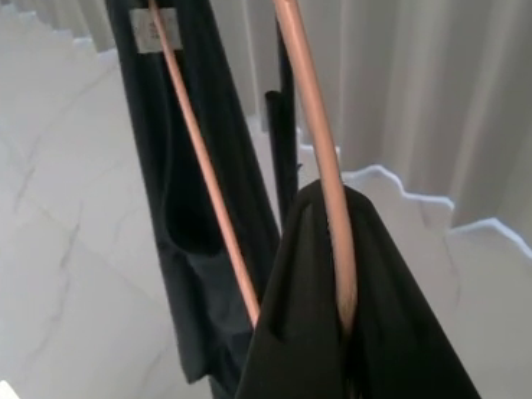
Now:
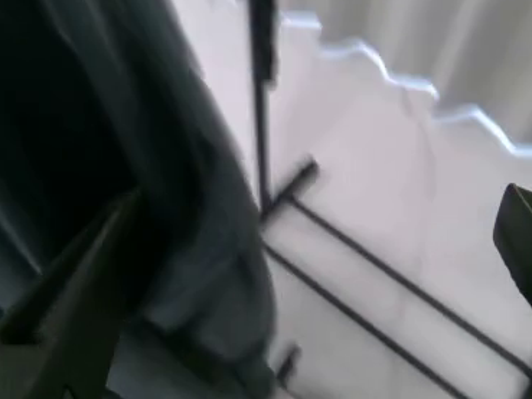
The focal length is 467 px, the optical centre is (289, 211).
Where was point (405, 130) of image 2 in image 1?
[426, 242]
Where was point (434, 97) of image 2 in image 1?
[450, 207]
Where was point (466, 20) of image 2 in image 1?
[470, 143]
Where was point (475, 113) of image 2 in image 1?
[491, 221]
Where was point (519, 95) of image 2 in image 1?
[530, 204]
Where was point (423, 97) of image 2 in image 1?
[439, 208]
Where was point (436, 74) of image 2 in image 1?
[449, 188]
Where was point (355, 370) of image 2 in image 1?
out of view
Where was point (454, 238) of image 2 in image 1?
[485, 346]
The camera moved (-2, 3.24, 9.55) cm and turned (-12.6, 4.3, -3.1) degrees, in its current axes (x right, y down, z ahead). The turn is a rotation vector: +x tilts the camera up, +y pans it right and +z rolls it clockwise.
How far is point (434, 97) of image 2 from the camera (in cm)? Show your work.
In image 1: (450, 207)
Lens distortion: small
Without the rotation = (450, 207) rotated by (12.6, -4.3, 3.1) degrees = (418, 112)
Parallax in x = 418 - 434 = -16 px
Pixels from centre = 418 - 289 = 129 px
Depth = (focal length × move right - pixels from centre × move ahead) / parallax = (467 × (-2) - 129 × 9.55) / (-16) = (-934 - 1231.95) / (-16) = -2165.95 / (-16) = 135.4 cm
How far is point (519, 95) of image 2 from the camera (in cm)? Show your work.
In image 1: (530, 204)
Lens distortion: small
Without the rotation = (530, 204) rotated by (12.6, -4.3, 3.1) degrees = (495, 114)
Parallax in x = 495 - 519 = -24 px
Pixels from centre = 495 - 289 = 206 px
Depth = (focal length × move right - pixels from centre × move ahead) / parallax = (467 × (-2) - 206 × 9.55) / (-24) = (-934 - 1967.3) / (-24) = -2901.3 / (-24) = 120.9 cm
